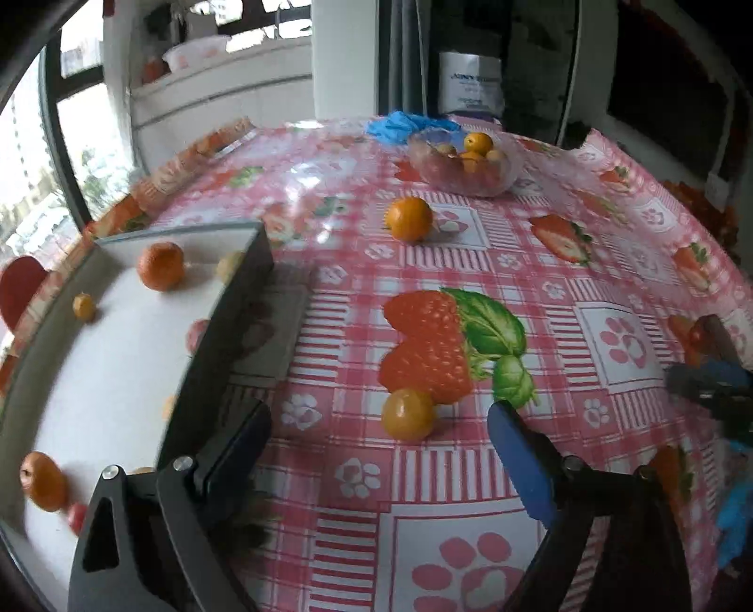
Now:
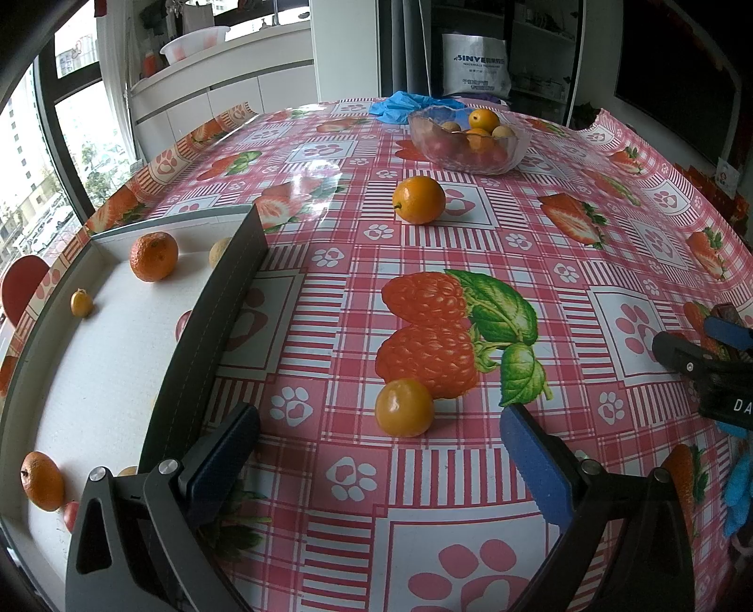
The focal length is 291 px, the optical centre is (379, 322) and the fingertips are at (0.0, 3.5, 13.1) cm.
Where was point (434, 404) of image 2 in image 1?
[434, 410]
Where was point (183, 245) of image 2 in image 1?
[190, 256]
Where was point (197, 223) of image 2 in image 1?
[204, 235]
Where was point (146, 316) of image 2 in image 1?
[153, 323]
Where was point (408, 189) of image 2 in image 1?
[399, 210]
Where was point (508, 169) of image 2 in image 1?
[501, 191]
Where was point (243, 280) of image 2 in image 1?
[251, 293]
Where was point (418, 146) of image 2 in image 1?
[416, 168]
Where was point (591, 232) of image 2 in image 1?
[578, 251]
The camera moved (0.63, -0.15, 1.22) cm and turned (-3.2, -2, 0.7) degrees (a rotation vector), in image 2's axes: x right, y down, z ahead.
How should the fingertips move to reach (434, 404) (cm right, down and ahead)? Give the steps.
Same point in image 1: (434, 410)
Lens distortion: small
With the camera's turn undone = (434, 410) rotated by (3.2, 2, -0.7) degrees = (445, 392)
Disparity in y = 392 - 404 = -12 px
Pixels from centre = 392 - 322 = 70 px
Depth = (focal length · move down - pixels from centre · move ahead) / disparity = (291 · (-0.15) - 70 · 1.22) / (-12) = (-43.65 - 85.4) / (-12) = -129.05 / (-12) = 10.8 cm
Right of the camera ≈ 2.1 cm
Down from the camera ≈ 3.2 cm
From the fingertips = (right, down, depth) - fingertips = (2.1, 3.2, 10.8) - (0.0, 3.5, 13.1) = (2.1, -0.3, -2.3) cm
If I closed now, would that point be between the fingertips? maybe
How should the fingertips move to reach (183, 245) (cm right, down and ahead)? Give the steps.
Same point in image 1: (190, 256)
Lens distortion: too large to triangulate
Depth by eye ≈ 17.8 cm
Right of the camera ≈ -14.9 cm
Down from the camera ≈ -5.8 cm
From the fingertips = (right, down, depth) - fingertips = (-14.9, -5.8, 17.8) - (0.0, 3.5, 13.1) = (-14.9, -9.3, 4.7) cm
If I closed now, would that point be between the fingertips? no
